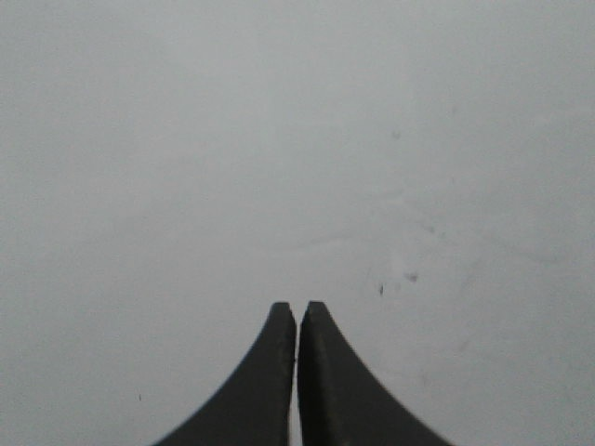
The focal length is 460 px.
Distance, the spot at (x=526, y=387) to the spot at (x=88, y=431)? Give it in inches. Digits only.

10

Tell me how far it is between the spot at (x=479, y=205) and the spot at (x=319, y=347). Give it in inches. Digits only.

7

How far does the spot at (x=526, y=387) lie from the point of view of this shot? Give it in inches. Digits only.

10

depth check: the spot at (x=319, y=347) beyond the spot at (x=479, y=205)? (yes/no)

No.

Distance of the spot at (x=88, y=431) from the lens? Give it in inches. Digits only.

11

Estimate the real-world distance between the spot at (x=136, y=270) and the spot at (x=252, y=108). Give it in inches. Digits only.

4

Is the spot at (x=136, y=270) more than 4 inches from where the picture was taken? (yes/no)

Yes.

